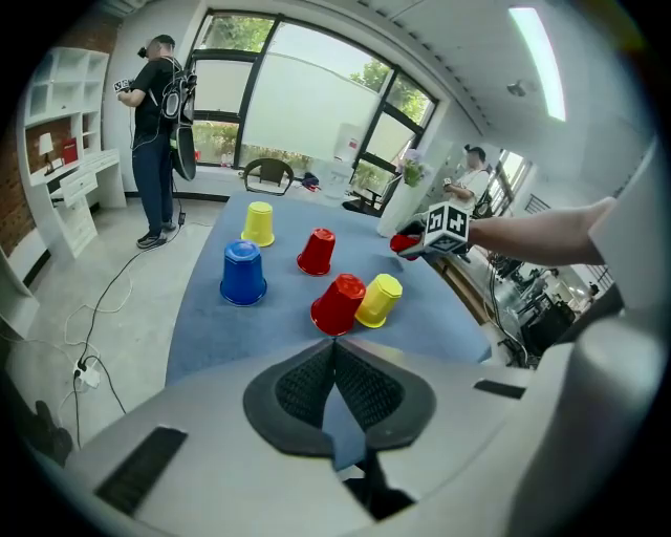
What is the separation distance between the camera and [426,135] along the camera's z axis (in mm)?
2010

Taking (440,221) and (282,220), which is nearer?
(440,221)

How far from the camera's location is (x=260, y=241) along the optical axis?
1.061 feet

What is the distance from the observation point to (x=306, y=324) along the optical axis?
23.2 cm

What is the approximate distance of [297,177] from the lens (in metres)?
2.22

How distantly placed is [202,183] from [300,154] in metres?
1.37

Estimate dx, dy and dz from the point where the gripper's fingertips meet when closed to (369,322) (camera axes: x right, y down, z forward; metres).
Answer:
(0.057, 0.053, 0.158)

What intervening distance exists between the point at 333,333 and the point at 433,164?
2.82 m

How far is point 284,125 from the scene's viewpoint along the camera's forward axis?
1634 millimetres

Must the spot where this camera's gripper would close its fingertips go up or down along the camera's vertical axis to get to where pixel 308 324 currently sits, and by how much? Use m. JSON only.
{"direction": "down", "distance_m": 0.042}

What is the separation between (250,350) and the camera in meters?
0.17

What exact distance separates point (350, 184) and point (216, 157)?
210.0cm

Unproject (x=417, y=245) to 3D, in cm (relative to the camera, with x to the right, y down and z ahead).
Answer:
(21.2, -4.3, 36.7)

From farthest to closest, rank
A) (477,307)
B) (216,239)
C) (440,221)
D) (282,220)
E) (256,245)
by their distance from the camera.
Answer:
1. (477,307)
2. (282,220)
3. (216,239)
4. (440,221)
5. (256,245)

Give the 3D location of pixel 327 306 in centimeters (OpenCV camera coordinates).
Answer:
(-0.8, 6.3, 22.2)

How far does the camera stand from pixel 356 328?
25.6cm

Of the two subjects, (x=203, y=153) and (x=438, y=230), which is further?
(x=203, y=153)

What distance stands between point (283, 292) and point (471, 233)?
40.9 centimetres

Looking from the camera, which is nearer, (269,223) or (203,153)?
(269,223)

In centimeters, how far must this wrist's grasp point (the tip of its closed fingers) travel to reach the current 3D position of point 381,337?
18.4

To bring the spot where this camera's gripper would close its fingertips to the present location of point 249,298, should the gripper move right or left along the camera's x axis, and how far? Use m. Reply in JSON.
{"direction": "left", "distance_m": 0.132}

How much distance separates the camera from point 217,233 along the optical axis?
12.12 inches

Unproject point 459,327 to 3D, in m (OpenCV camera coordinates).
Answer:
(0.344, 0.176, 0.344)

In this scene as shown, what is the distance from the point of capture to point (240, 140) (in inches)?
60.55

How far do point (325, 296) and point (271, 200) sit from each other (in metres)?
0.45

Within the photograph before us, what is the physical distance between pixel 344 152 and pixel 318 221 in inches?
65.18

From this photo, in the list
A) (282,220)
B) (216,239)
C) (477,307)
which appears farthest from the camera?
(477,307)
